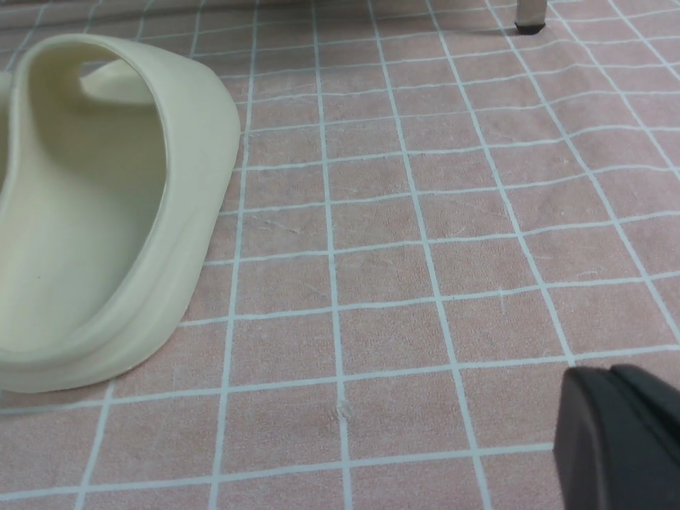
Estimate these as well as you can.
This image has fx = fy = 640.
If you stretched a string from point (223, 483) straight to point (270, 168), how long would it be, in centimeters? roughly 20.0 cm
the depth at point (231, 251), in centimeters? roughly 32.9 cm
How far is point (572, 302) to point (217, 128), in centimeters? roughly 20.9 cm
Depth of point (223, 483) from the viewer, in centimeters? roughly 23.5 cm
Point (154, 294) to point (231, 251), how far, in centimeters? roughly 6.1 cm
